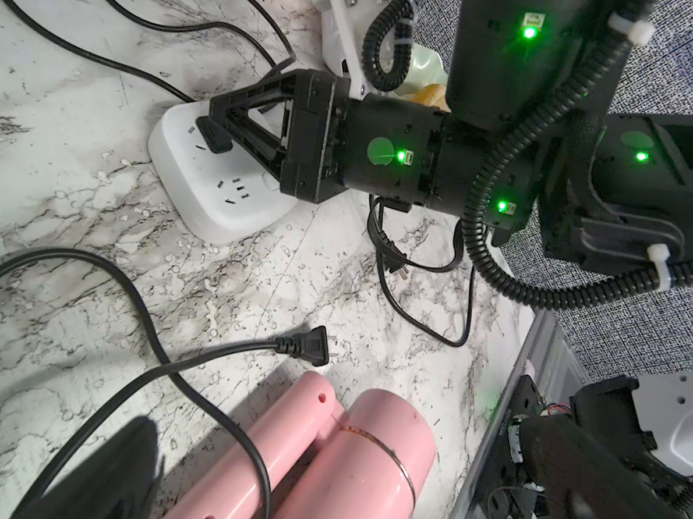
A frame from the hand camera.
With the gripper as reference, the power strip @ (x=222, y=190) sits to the left.
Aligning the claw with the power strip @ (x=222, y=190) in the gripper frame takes 82 mm left and 21 mm down.
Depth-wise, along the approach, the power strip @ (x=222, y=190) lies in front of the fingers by 185 mm.
